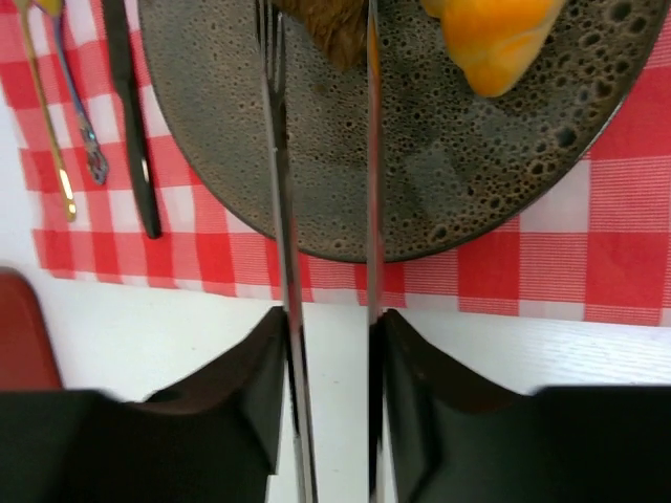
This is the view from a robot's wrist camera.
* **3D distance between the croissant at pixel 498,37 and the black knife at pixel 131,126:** 233 mm
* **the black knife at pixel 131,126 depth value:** 270 mm
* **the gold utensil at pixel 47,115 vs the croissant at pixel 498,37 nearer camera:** the croissant
